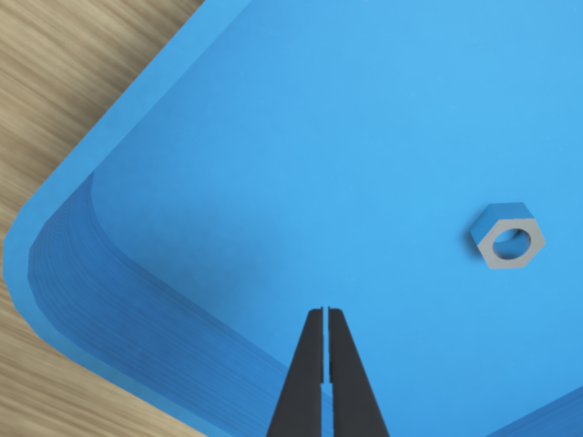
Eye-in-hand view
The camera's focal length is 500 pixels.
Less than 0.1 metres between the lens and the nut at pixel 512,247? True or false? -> false
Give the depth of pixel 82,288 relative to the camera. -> 0.200 metres
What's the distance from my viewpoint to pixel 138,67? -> 0.189 metres
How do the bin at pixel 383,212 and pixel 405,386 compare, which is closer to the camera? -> the bin at pixel 383,212
